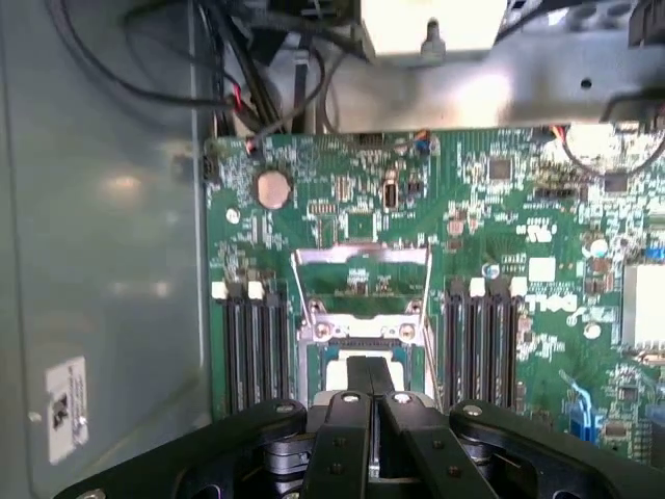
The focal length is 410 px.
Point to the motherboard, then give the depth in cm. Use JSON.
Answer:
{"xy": [499, 208], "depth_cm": 21.5}

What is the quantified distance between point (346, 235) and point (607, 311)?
0.470 feet

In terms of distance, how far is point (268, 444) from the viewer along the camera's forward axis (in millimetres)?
96

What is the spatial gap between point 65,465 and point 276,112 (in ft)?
0.629

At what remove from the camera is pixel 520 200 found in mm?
214

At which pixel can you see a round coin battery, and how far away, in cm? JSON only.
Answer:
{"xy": [272, 187], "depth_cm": 22.4}

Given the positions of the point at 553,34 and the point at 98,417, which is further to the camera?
the point at 553,34

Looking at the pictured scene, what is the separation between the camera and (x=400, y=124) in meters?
0.231

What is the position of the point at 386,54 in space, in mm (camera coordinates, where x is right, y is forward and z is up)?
(18, 138, 68)

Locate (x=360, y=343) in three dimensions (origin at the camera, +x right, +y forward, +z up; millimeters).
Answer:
(15, 224, -49)

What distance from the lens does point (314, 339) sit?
0.225 meters

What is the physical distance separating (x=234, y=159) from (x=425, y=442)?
188mm

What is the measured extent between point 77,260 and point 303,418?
0.095 metres

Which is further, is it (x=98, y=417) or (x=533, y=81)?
(x=533, y=81)

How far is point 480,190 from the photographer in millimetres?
216

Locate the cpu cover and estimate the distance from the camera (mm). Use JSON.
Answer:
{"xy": [364, 253], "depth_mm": 226}

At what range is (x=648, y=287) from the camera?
20.0 centimetres

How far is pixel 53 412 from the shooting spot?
12.7cm

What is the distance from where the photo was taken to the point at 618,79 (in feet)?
0.711

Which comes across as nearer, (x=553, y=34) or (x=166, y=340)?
(x=166, y=340)
